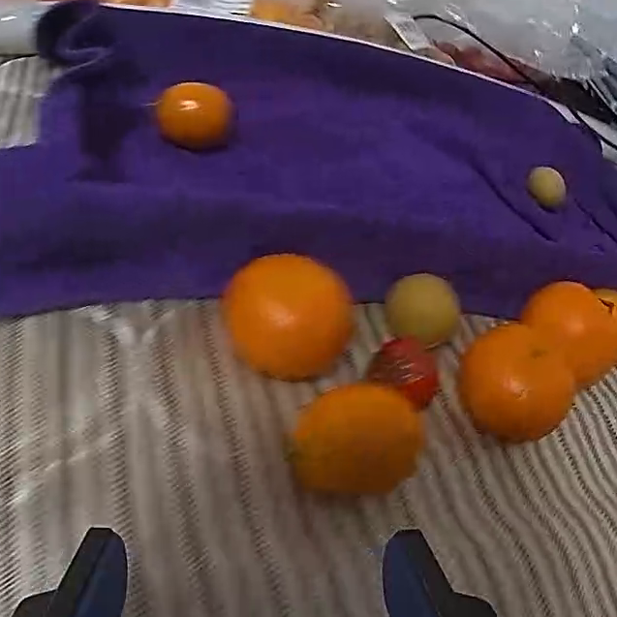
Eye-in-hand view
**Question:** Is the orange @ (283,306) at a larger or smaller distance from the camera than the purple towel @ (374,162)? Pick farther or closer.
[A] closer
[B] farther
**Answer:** A

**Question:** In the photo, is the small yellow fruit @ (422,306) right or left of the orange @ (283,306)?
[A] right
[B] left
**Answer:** A

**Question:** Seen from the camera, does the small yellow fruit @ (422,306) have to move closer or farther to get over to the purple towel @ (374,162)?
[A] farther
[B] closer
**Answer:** A

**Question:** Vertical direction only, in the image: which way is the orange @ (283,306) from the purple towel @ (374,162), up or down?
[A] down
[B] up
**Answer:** A

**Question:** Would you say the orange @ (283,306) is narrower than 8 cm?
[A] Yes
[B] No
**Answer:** A

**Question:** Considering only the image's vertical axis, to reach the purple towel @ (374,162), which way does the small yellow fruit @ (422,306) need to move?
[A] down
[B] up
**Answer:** B

